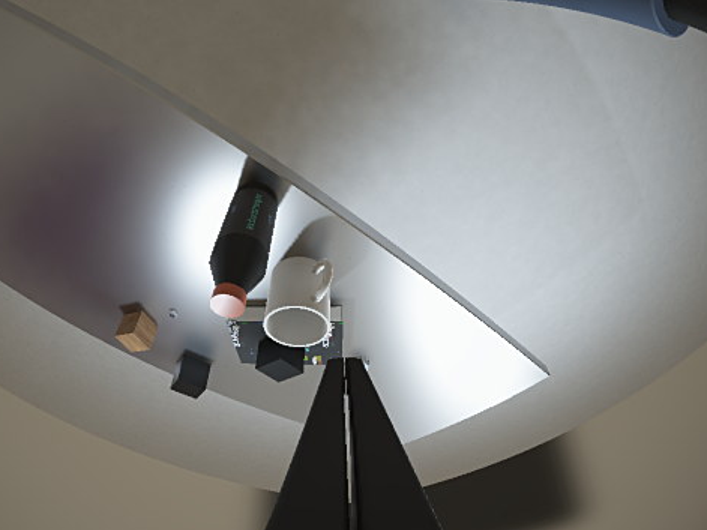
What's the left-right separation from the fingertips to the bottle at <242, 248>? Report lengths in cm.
7.7 centimeters left
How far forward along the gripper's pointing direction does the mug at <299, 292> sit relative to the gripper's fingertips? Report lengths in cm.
approximately 21.6 centimeters
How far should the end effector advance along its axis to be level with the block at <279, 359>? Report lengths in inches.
approximately 7.8 inches
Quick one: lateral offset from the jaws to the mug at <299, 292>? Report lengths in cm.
3.2 centimeters left
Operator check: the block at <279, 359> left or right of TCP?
left
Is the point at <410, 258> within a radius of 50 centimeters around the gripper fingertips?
yes
